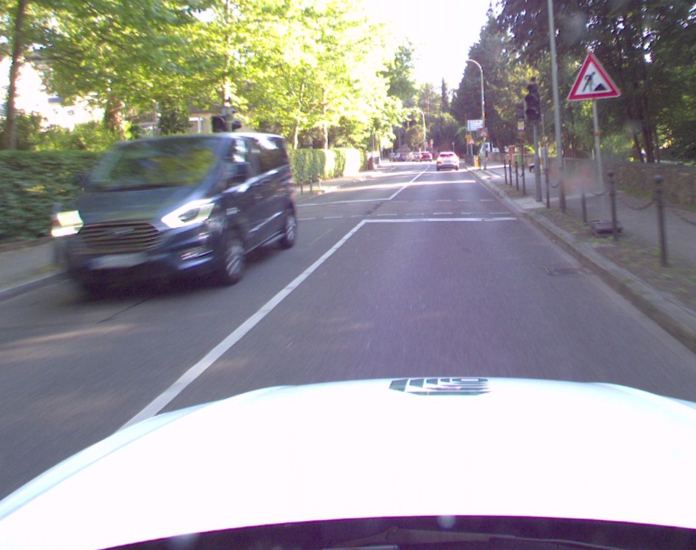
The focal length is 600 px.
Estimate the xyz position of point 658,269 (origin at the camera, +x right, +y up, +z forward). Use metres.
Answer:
(3.60, 0.04, 6.66)

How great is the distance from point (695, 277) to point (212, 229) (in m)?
5.58

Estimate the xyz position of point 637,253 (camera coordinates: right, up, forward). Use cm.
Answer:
(385, 26, 766)

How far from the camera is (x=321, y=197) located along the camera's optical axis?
995 inches

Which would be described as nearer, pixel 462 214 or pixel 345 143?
pixel 462 214

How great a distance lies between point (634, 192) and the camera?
49.1 ft

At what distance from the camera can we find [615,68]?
20.4m

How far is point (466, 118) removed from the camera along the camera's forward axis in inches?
2887

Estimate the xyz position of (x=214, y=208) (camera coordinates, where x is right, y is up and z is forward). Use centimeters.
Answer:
(-164, 87, 797)

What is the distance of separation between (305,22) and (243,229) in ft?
53.4

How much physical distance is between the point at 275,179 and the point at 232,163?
147cm

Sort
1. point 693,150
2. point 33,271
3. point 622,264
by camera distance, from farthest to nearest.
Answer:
point 693,150 → point 33,271 → point 622,264

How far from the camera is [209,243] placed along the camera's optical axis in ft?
25.7

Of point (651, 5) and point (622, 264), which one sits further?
point (651, 5)

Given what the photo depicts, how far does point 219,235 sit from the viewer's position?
7769mm

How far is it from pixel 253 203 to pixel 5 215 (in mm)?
6058

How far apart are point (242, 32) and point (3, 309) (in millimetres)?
21226

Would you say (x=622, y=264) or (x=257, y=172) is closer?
(x=622, y=264)

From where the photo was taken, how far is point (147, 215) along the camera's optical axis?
7637 millimetres

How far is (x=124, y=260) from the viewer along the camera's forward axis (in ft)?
24.0

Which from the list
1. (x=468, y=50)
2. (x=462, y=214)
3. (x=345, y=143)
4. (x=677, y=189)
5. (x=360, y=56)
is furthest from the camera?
(x=468, y=50)

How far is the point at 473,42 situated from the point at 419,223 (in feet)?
212

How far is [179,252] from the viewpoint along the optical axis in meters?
7.62
